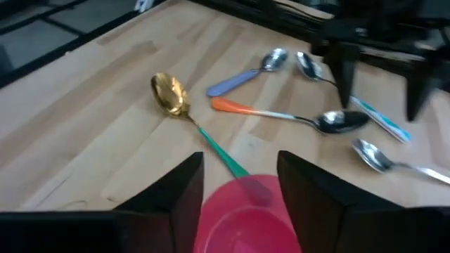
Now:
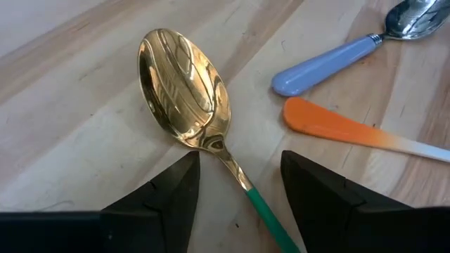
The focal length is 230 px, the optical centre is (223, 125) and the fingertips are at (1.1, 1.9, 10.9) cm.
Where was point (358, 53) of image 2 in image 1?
[247, 77]
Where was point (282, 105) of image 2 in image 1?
[211, 100]
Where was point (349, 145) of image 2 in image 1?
[240, 114]
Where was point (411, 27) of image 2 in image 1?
[269, 65]
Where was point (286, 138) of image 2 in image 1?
[214, 113]
